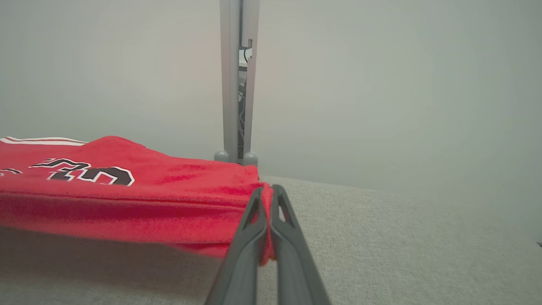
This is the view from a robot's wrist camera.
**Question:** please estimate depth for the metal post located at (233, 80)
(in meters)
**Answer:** 0.501 meters

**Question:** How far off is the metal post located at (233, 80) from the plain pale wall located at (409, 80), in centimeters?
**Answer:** 35.4 centimeters

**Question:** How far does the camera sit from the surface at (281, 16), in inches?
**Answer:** 17.5 inches

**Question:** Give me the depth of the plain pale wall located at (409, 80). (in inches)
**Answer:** 18.2 inches

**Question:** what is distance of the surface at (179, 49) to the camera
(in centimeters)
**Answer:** 47.9 centimeters

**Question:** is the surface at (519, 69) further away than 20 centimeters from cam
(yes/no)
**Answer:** yes

